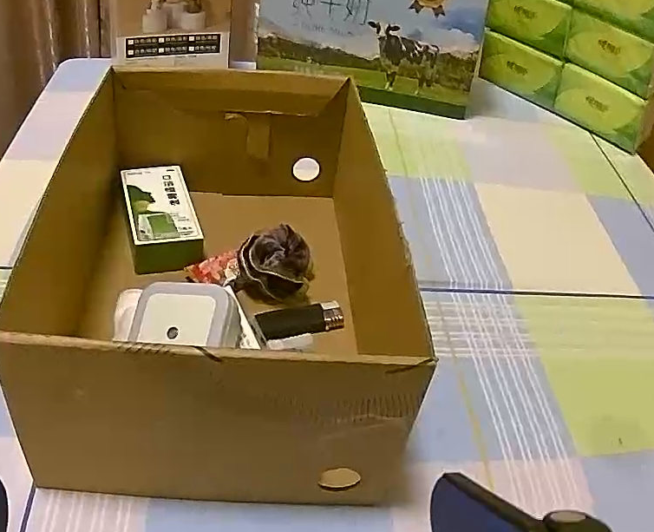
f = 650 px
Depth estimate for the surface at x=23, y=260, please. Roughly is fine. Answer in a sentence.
The surface at x=23, y=260 has a depth from the camera of 0.32 m.
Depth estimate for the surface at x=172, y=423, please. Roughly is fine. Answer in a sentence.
The surface at x=172, y=423 has a depth from the camera of 0.31 m.
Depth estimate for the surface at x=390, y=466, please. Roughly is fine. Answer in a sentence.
The surface at x=390, y=466 has a depth from the camera of 0.35 m.
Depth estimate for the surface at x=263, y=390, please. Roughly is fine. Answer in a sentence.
The surface at x=263, y=390 has a depth from the camera of 0.30 m.
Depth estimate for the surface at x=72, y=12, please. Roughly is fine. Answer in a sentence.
The surface at x=72, y=12 has a depth from the camera of 1.53 m.
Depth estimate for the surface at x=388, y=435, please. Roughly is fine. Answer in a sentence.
The surface at x=388, y=435 has a depth from the camera of 0.33 m.
